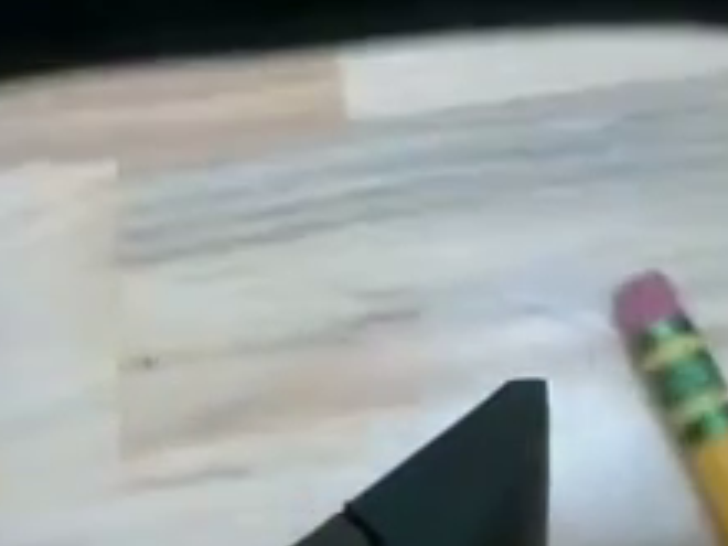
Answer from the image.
Q: How do the point at (478, 511) and the point at (359, 143) compare, which is closer to the camera?
A: point at (478, 511)
Q: Could you estimate how far the point at (127, 286) is from the camera, in inches? Just the number.
A: 5.5
Q: Could you check if the point at (630, 130) is closer to the camera than 8.1 inches? Answer yes or no.
A: yes
Q: Camera-to-point at (299, 451) range, in inches? Just the number.
A: 5.0
